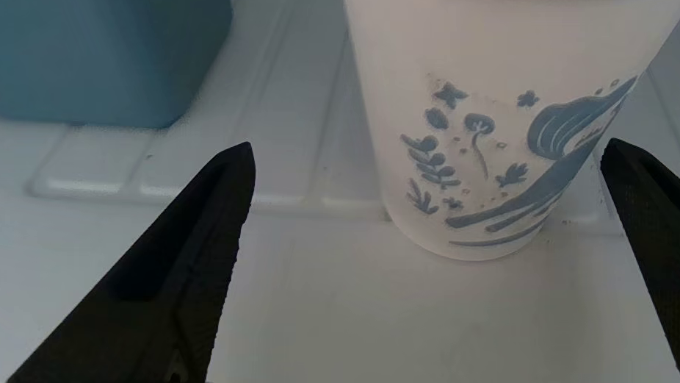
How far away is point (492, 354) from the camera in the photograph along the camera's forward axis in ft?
0.418

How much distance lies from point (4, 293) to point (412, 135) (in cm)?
13.3

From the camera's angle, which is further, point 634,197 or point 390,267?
point 390,267

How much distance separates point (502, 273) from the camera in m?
0.140

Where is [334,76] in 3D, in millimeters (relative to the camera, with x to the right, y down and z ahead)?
(-2, -47, 194)

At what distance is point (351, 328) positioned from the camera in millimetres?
136

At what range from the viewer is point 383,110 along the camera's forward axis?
4.11 inches

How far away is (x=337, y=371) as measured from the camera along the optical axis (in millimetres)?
130

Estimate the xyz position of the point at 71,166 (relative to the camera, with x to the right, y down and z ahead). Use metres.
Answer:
(-0.095, -0.009, 0.179)

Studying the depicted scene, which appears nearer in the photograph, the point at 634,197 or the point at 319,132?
the point at 634,197

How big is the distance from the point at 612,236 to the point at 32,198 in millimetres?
192

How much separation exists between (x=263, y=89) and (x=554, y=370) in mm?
142

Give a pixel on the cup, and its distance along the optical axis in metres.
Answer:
(499, 84), 0.077 metres

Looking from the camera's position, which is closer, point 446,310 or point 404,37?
point 404,37

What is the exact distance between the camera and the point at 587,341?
12.6 centimetres

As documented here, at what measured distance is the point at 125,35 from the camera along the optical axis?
15.3cm

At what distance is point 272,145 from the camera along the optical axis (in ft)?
0.576

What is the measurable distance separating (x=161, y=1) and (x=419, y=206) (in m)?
0.104
